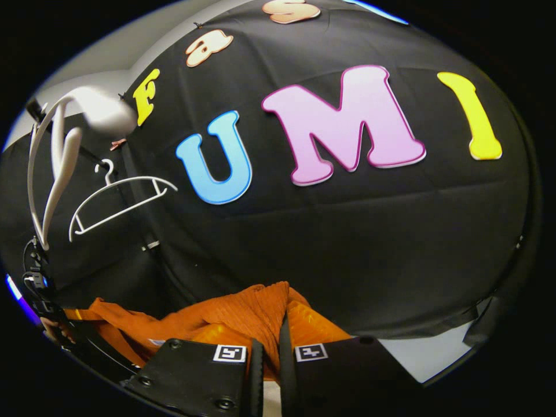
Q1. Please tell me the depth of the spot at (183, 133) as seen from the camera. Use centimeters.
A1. 54.1 centimeters

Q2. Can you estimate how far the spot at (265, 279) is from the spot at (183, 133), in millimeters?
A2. 665 millimeters

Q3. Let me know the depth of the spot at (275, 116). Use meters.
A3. 0.402 meters

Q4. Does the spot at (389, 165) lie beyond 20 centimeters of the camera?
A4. yes

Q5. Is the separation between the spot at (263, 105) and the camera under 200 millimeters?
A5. no

